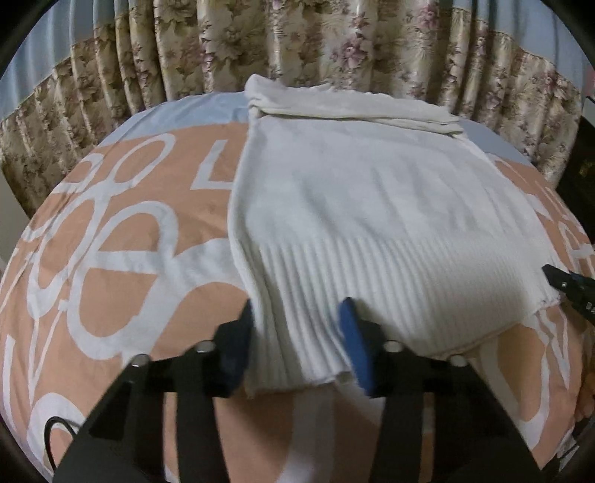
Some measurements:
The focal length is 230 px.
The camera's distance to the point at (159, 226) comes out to 16.2 cm.
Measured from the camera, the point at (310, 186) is 18.6 cm away.
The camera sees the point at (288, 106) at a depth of 28.9 cm.
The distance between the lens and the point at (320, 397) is 9.1 cm.
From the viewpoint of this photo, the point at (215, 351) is 7.2 cm away.
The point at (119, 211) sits 17.6 cm from the camera.
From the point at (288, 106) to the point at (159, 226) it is 24.5 cm.
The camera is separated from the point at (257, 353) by 10.1 cm.
